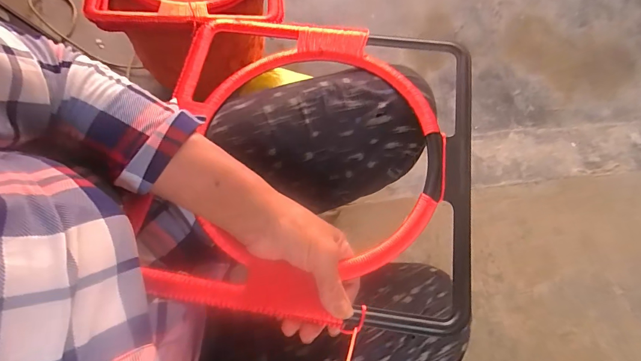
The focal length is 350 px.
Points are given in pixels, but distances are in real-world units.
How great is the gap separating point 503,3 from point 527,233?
0.747 metres

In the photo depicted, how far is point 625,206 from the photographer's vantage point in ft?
2.810

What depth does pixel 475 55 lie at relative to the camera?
40.47 inches

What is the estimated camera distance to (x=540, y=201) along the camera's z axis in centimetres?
84.3

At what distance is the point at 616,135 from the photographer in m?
0.961

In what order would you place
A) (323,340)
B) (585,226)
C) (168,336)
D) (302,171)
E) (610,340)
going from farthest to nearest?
(585,226) → (610,340) → (302,171) → (323,340) → (168,336)

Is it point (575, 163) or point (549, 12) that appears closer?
point (575, 163)

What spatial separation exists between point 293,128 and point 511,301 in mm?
664

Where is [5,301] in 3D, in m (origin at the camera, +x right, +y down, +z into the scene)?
(-0.167, 0.064, 0.186)

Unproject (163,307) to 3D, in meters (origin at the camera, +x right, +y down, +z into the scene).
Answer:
(-0.134, 0.109, 0.301)

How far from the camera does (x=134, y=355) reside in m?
0.235

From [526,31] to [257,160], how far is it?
1070mm

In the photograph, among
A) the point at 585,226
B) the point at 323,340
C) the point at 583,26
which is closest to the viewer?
the point at 323,340

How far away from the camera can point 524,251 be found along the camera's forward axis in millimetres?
799

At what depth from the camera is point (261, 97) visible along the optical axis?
0.394 meters

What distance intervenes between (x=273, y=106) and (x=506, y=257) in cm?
66.7

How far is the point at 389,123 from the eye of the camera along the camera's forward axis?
0.395 meters

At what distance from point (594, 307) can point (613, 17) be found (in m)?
0.948

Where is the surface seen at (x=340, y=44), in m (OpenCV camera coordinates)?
(0.024, -0.164, 0.424)

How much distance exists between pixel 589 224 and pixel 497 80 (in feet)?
1.463

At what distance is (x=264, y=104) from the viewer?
388mm

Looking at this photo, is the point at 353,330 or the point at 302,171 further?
the point at 302,171

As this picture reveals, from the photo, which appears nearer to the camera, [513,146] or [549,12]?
[513,146]
